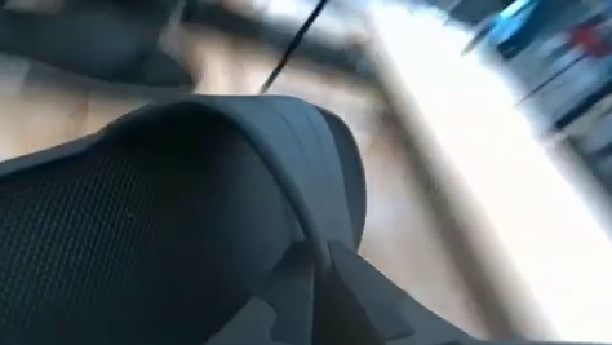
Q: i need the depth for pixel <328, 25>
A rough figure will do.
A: 67cm
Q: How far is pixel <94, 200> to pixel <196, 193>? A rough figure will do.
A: 3cm
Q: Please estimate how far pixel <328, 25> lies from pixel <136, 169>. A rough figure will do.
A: 61cm
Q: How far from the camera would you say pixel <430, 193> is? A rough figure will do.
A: 55cm
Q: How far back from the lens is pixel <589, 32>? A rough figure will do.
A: 268cm
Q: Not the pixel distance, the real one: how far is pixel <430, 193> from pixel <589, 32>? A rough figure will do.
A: 280cm
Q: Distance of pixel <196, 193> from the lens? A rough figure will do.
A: 13cm
